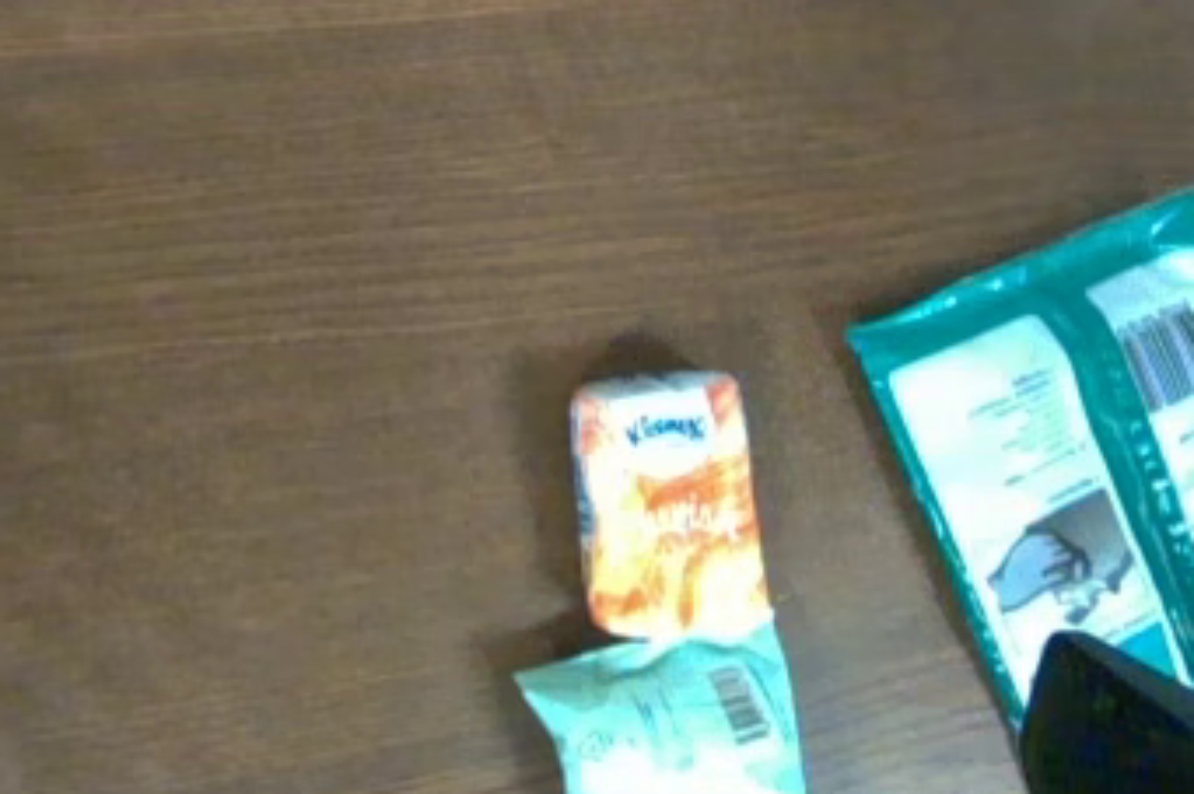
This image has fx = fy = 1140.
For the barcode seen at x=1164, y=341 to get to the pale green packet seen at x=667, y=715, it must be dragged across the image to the left.
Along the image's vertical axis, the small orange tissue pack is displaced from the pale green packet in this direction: up.
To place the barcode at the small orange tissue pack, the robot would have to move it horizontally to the left in the image.
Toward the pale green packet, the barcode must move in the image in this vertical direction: down.
